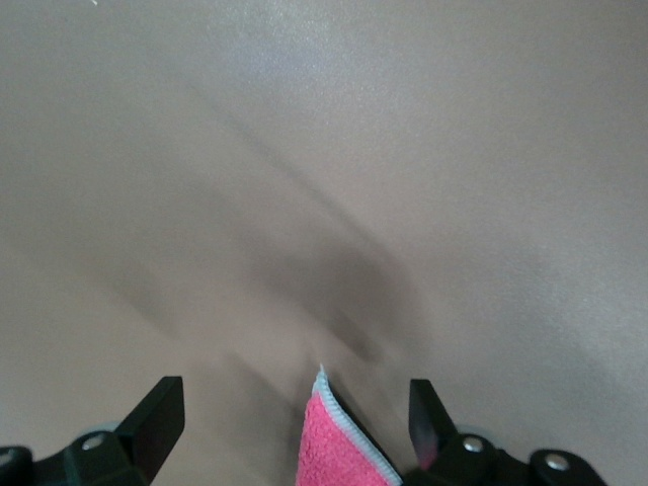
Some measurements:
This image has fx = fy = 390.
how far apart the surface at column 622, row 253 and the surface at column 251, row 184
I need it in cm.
15.6 cm
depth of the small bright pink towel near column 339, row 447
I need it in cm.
17.1 cm
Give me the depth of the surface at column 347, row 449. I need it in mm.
171 mm
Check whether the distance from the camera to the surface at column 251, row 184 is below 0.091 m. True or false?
false
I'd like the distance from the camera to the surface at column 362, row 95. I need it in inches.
6.3 in
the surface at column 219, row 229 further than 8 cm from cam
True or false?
true
